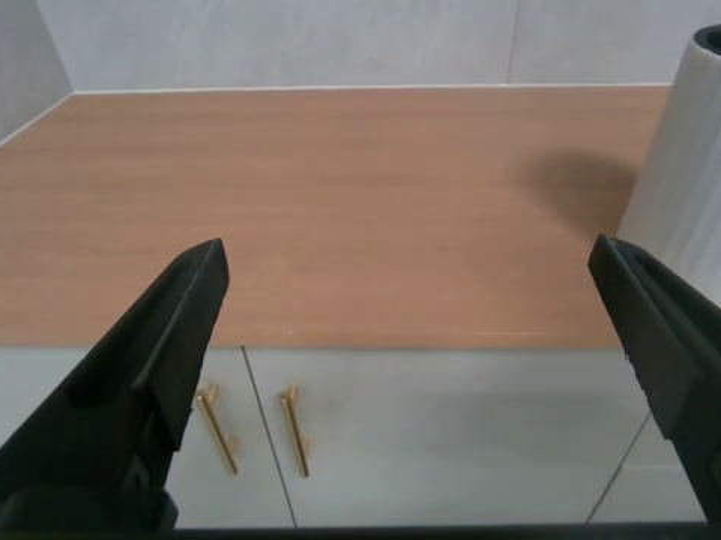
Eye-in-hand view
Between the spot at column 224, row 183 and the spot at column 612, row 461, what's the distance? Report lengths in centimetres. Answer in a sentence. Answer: The distance of the spot at column 224, row 183 from the spot at column 612, row 461 is about 59.5 cm.
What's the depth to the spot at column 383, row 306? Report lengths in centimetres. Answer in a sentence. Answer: The estimated depth of the spot at column 383, row 306 from the camera is 45.1 cm.
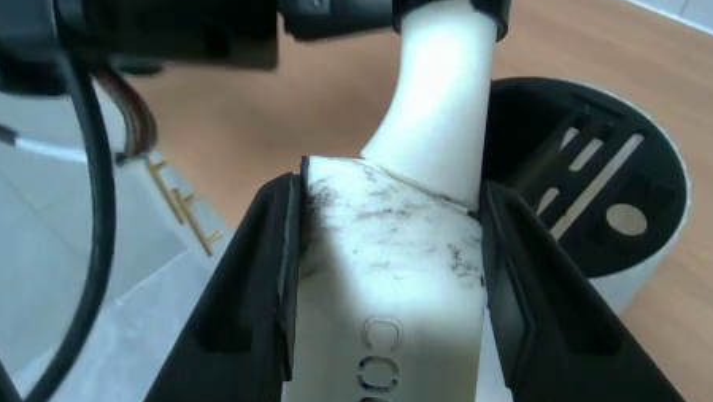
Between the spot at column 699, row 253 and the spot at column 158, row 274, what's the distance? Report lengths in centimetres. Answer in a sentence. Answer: The distance of the spot at column 699, row 253 from the spot at column 158, row 274 is about 132.6 cm.
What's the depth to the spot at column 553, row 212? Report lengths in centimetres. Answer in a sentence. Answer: The estimated depth of the spot at column 553, row 212 from the camera is 28.1 cm.
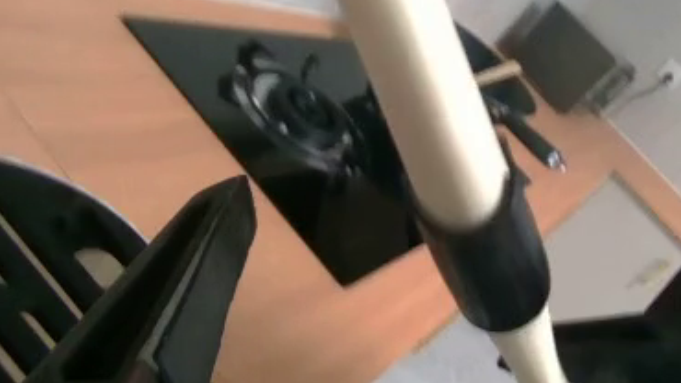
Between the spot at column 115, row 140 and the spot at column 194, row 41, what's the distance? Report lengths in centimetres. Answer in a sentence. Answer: The distance of the spot at column 115, row 140 from the spot at column 194, row 41 is about 21.6 cm.
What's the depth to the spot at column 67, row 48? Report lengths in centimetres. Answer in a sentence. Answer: The estimated depth of the spot at column 67, row 48 from the camera is 61.8 cm.
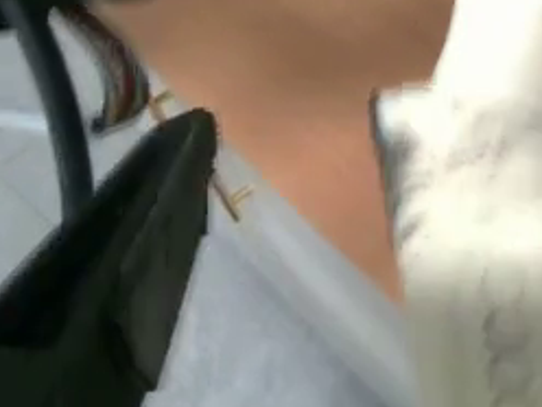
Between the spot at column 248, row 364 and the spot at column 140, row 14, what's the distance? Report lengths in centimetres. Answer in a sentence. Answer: The distance of the spot at column 248, row 364 from the spot at column 140, row 14 is about 85.6 cm.
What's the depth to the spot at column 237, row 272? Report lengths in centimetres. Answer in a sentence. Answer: The estimated depth of the spot at column 237, row 272 from the camera is 153.1 cm.
